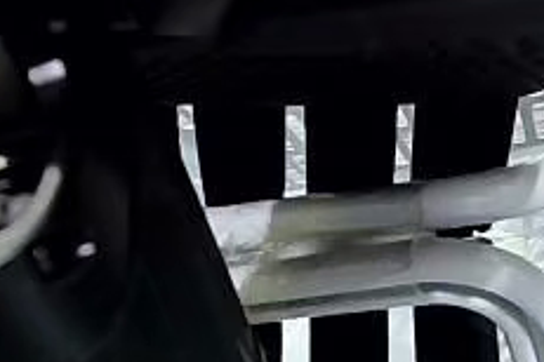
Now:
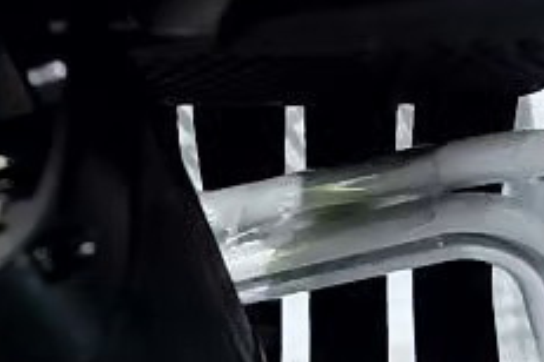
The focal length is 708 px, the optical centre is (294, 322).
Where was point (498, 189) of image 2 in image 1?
moved
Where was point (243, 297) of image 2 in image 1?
moved
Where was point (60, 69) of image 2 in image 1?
on the gripper
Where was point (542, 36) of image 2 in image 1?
on the gripper
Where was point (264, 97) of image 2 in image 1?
on the gripper
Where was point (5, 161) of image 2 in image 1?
on the gripper
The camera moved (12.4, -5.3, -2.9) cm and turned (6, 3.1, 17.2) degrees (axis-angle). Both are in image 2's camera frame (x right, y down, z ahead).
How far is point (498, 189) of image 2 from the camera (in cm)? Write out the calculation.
Same point in image 1: it moved, so can't triangulate
Depth by eye ≈ 8.9 cm
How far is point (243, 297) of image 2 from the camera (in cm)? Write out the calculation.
Same point in image 1: it moved, so can't triangulate
Depth by eye ≈ 9.4 cm
